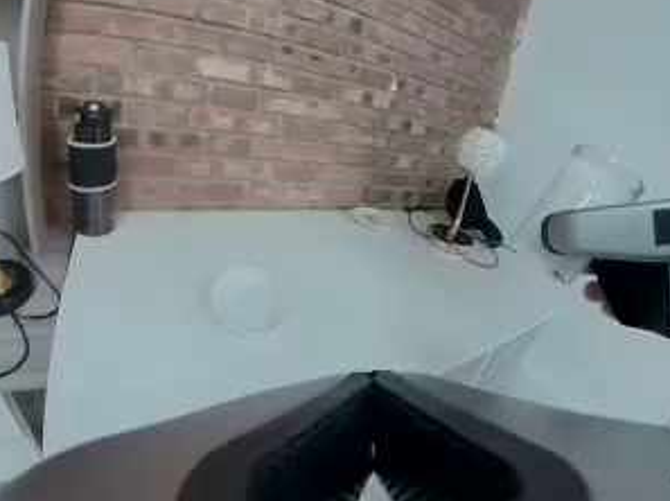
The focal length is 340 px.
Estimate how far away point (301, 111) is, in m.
0.839
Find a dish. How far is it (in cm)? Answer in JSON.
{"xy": [247, 299], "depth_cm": 54.5}
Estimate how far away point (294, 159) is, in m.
0.885
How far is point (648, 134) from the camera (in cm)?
88.0
